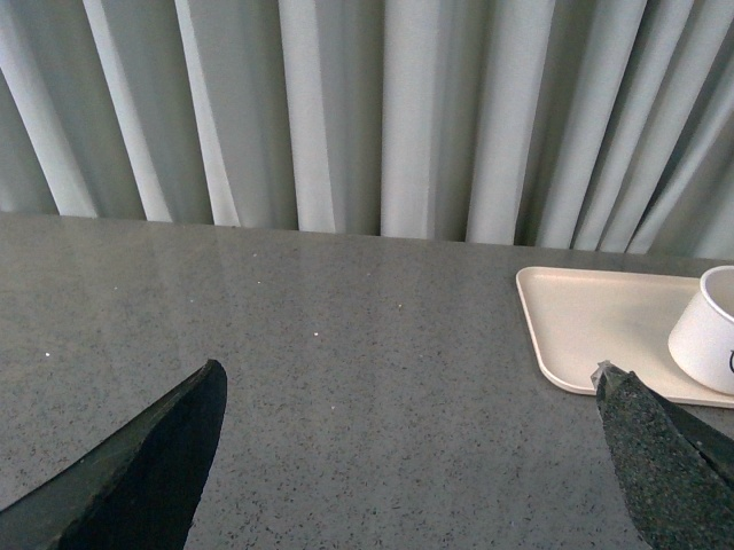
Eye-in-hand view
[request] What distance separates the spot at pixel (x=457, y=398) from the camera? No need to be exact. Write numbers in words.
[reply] seventeen inches
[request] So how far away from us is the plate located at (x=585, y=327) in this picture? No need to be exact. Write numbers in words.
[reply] twenty inches
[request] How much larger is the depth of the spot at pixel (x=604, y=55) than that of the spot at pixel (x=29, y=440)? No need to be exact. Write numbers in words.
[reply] six inches
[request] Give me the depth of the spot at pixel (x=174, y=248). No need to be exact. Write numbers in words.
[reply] twenty-seven inches
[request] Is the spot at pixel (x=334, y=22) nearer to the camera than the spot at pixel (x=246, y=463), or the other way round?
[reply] the spot at pixel (x=246, y=463)
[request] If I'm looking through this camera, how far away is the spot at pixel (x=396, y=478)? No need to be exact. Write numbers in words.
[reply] fourteen inches
